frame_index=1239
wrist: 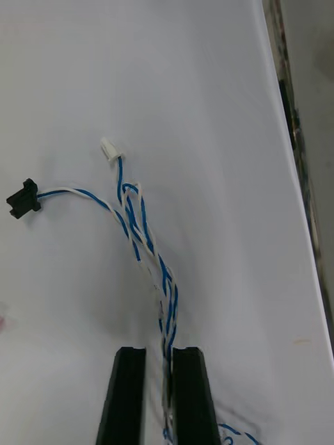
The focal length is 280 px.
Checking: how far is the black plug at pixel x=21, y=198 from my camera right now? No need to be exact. Looks like 10cm.
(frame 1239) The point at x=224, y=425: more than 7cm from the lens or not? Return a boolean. True
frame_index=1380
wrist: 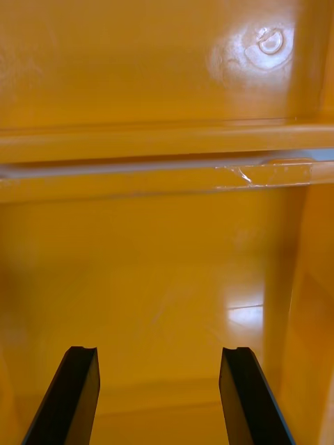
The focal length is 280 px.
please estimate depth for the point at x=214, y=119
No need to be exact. Somewhere near 22cm.
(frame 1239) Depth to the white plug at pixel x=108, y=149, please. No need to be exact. It's roughly 10cm from the lens.
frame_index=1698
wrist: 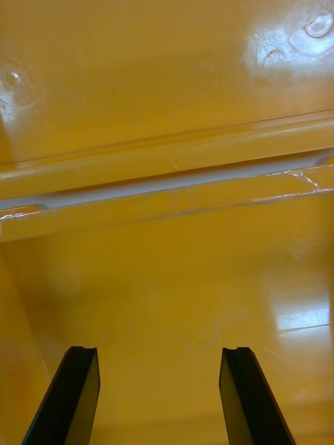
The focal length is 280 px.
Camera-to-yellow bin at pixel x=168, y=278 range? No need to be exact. 23cm from the camera.
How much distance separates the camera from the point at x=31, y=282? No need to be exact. Approximately 23cm.
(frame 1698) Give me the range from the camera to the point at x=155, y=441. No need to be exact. Somewhere near 29cm.
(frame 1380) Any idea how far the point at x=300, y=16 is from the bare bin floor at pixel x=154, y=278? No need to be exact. That's roughly 24cm.
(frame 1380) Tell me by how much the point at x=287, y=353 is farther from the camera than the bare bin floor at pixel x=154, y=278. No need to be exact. That's about 4cm.
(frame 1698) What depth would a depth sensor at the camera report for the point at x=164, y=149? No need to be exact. Approximately 14cm.
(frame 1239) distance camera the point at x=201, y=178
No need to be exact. The depth is 10cm.
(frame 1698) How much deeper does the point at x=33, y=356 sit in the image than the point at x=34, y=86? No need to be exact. Approximately 6cm.
